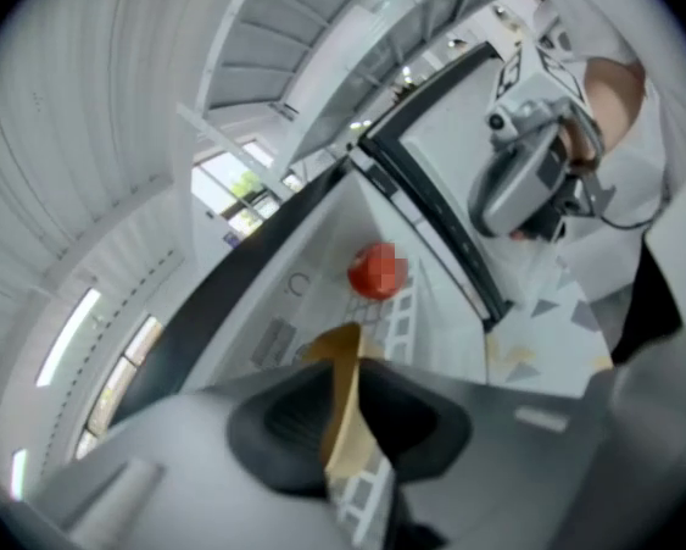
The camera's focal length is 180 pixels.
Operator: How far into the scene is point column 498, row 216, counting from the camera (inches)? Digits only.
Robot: 3.8
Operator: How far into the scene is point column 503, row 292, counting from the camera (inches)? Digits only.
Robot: 11.8
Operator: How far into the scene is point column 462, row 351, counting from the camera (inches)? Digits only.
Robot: 13.9
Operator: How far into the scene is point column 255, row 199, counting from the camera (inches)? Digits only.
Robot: 156.8
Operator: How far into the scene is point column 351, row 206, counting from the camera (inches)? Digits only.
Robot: 10.1
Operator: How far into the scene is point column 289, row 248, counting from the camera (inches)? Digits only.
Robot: 4.8
